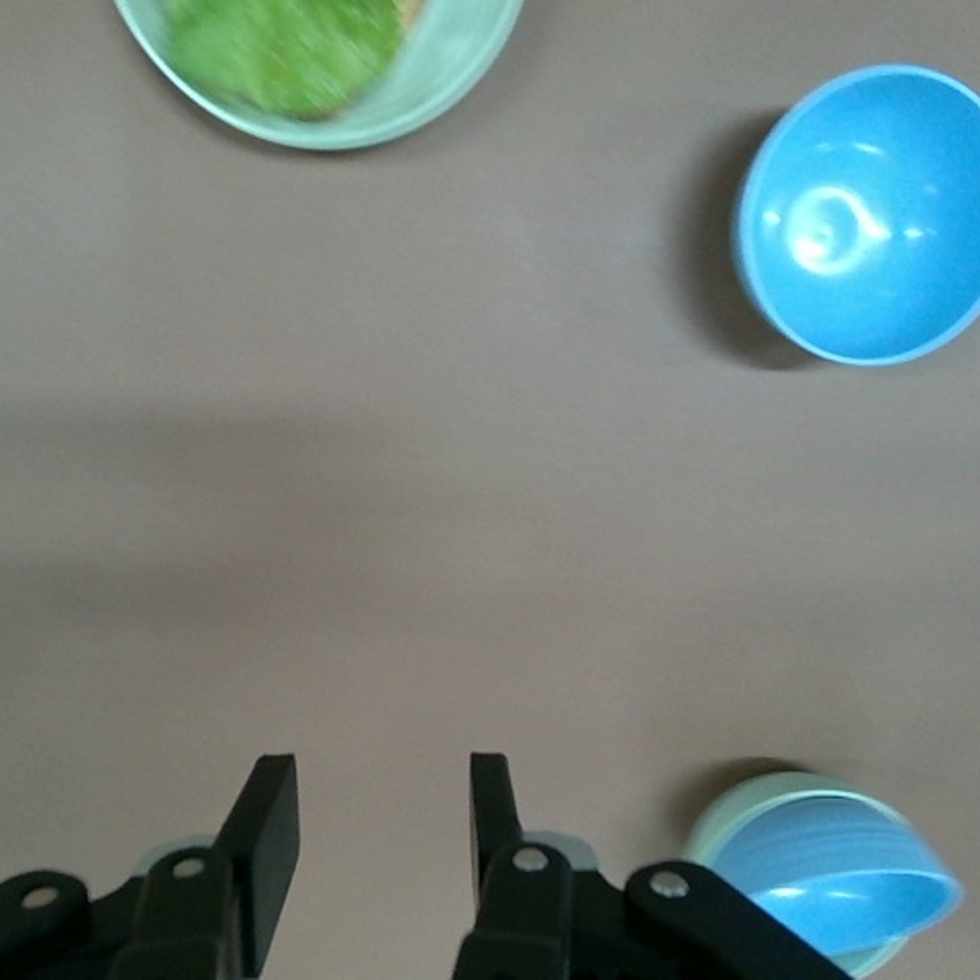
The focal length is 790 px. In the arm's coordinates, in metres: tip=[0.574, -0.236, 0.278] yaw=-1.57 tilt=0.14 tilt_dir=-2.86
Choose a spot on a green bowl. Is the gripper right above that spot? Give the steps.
Green bowl: pixel (456, 39)
Going straight down, the gripper lands at: (393, 497)
Gap right in the picture: about 0.036 m
Gap up in the picture: about 0.229 m
Picture right, in the arm's axes = (cos(yaw), sin(yaw)) = (cos(-1.57), sin(-1.57)) = (0.001, -1.000)
Picture up, in the arm's axes = (-sin(yaw), cos(yaw)) = (1.000, 0.001)
Move = gap right * picture right + gap up * picture up = 0.036 * (0.001, -1.000) + 0.229 * (1.000, 0.001) = (0.229, -0.036) m
Target = tip + move = (0.574, -0.236) + (0.229, -0.036) = (0.803, -0.272) m
Distance to move = sqrt(0.229^2 + (-0.036)^2) = 0.232 m
Lined up (within 0.02 m)? 0.232 >= 0.02, so no
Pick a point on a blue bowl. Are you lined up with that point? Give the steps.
Blue bowl: pixel (883, 199)
Going straight down, the gripper lands at: (393, 497)
Gap right in the picture: about 0.255 m
Gap up in the picture: about 0.154 m
Picture right, in the arm's axes = (cos(yaw), sin(yaw)) = (cos(-1.57), sin(-1.57)) = (0.001, -1.000)
Picture up, in the arm's axes = (-sin(yaw), cos(yaw)) = (1.000, 0.001)
Move = gap right * picture right + gap up * picture up = 0.255 * (0.001, -1.000) + 0.154 * (1.000, 0.001) = (0.154, -0.255) m
Target = tip + move = (0.574, -0.236) + (0.154, -0.255) = (0.728, -0.491) m
Distance to move = sqrt(0.154^2 + (-0.255)^2) = 0.298 m
Lined up (within 0.02 m)? 0.298 >= 0.02, so no
